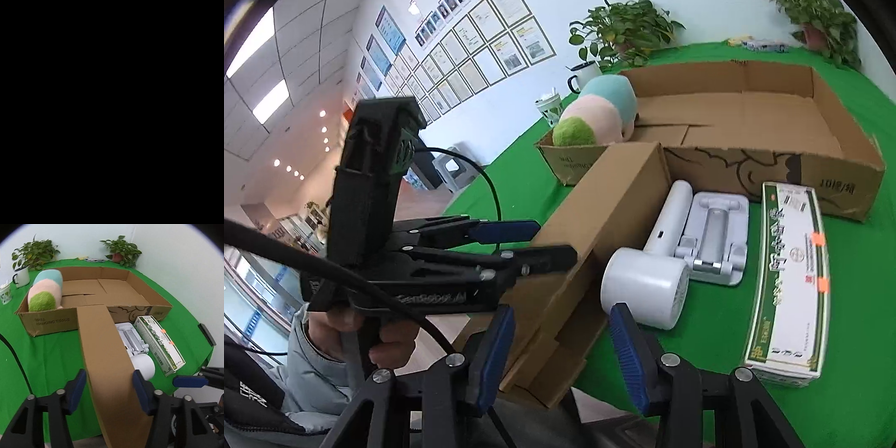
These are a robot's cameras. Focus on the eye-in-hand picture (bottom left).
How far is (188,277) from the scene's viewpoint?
533mm

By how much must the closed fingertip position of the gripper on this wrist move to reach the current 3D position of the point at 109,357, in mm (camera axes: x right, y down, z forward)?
(0, -17, 6)

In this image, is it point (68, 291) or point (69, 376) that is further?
point (68, 291)

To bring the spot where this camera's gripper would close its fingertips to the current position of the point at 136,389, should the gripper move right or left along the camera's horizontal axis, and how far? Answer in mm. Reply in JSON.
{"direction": "right", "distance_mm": 29}

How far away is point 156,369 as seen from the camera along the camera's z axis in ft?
0.776

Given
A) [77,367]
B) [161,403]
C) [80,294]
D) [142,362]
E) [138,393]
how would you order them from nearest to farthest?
1. [161,403]
2. [138,393]
3. [142,362]
4. [77,367]
5. [80,294]

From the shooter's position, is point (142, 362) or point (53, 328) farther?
point (53, 328)

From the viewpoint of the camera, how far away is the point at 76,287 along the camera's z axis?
1.332ft

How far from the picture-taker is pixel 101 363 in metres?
0.127

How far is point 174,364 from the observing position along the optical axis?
0.211 metres

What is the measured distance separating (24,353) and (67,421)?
0.171 metres

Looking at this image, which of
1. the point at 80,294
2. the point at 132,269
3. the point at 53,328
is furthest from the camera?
the point at 132,269

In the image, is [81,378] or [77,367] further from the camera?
[77,367]

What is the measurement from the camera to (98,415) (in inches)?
3.64

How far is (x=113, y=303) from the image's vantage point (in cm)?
36.7

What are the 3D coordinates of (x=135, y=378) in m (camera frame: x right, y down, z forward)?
(0.026, 0.047, 0.108)

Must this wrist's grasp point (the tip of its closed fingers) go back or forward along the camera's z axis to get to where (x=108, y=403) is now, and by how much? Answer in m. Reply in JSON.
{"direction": "back", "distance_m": 0.031}

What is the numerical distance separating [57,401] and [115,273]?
596mm

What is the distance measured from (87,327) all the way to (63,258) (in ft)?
4.111

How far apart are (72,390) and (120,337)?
106mm

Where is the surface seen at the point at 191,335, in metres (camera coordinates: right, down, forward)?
(0.372, -0.011, 0.393)

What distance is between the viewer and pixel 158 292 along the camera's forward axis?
2.099 feet

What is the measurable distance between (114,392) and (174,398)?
0.064m

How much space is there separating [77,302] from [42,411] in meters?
0.324

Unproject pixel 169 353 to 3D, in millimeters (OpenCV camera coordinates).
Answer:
(141, 41, 229)

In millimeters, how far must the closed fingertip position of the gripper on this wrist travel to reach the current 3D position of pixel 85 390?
83

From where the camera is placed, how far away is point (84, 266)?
16.57 inches
